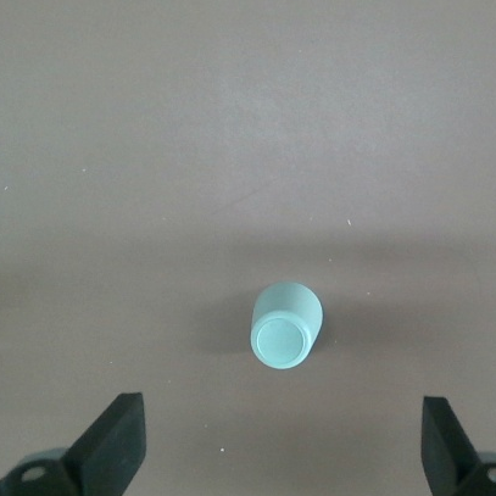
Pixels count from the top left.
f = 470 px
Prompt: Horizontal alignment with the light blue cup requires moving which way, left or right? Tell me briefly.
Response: Should be left.

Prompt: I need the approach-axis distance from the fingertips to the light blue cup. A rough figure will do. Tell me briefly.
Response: 276 mm from the fingertips.

